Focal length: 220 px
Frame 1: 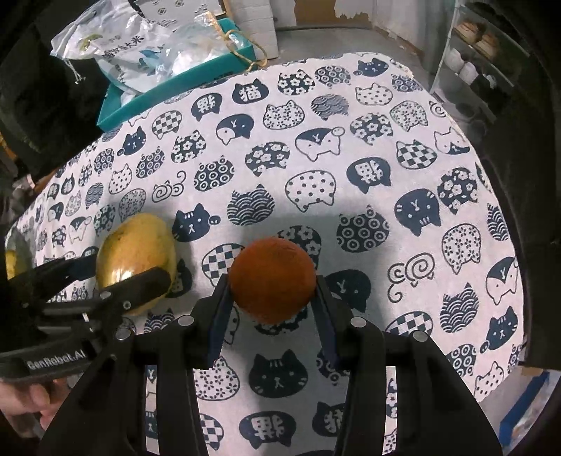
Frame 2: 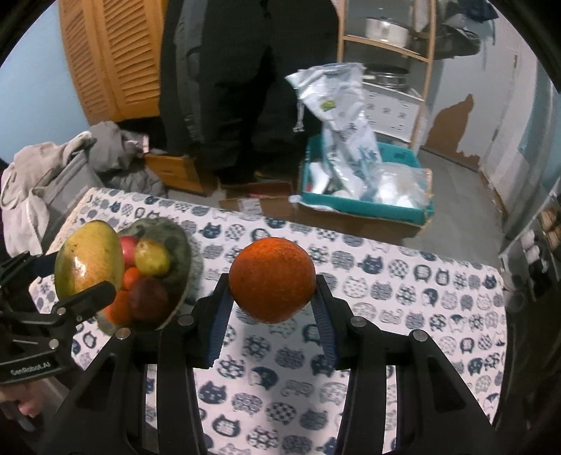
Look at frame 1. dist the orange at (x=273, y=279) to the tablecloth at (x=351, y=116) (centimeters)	17.8
